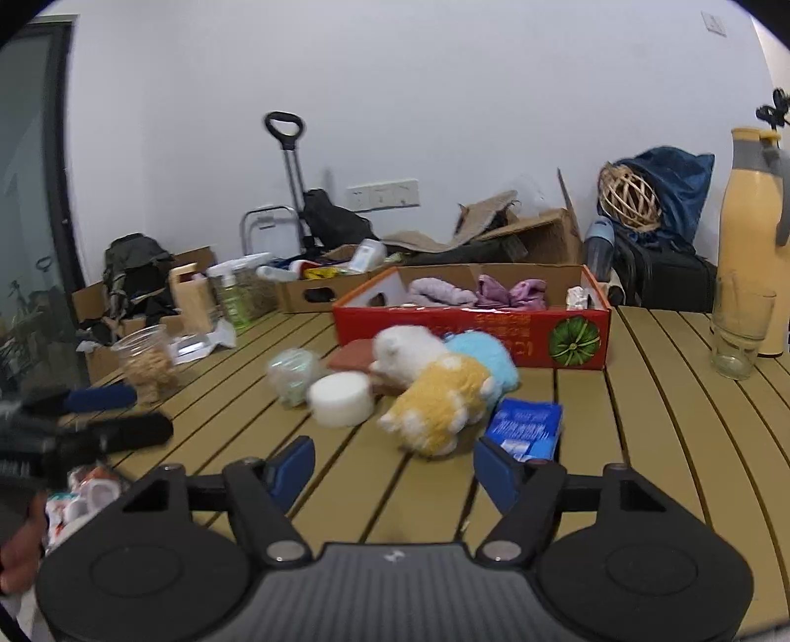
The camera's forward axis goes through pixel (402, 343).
Write the position of the white foam puck relative to the camera as x, y, z, in cm, using the axes x right, y down, z forward.
Answer:
(-5.1, 3.6, 33.0)
What are the coordinates, in cm, of the blue packet in a camera-centered frame with axes x right, y down, z forward?
Answer:
(9.9, 5.1, 26.2)
